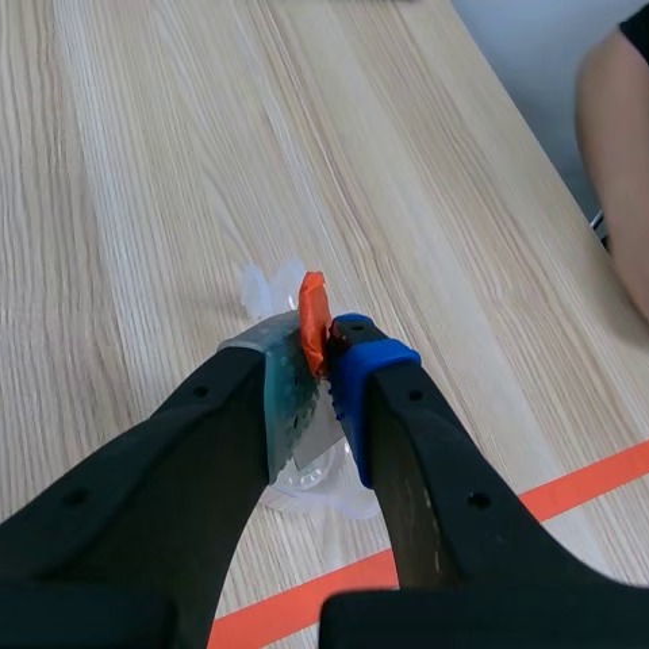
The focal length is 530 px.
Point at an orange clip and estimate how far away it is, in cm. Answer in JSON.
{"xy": [314, 322], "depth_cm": 11.9}
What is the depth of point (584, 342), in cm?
41.1
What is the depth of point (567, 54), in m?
0.687
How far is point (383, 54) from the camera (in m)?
0.510
